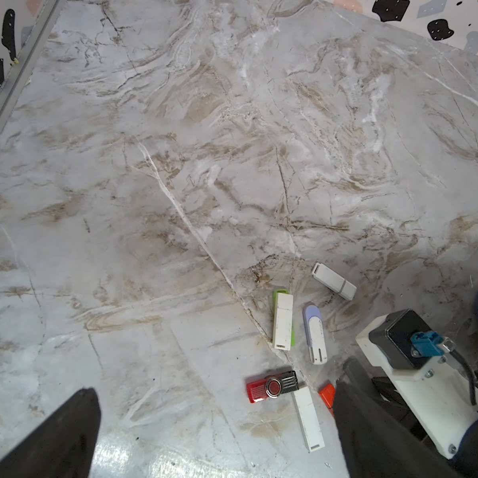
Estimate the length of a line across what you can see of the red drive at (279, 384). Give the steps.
Actual size ≈ 5.4 cm
Edge pixels: (247, 392), (297, 380)
Size in the image = √((297 - 247)² + (392 - 380)²) = 51 px
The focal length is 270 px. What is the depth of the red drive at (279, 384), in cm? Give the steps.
Depth = focal length · actual size / size in the image = 270 · 5.4 / 51 = 28.6 cm
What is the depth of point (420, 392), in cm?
19.5
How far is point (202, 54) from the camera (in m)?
0.377
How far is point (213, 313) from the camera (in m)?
0.294
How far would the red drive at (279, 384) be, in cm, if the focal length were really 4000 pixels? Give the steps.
Depth = focal length · actual size / size in the image = 4000 · 5.4 / 51 = 423.5 cm
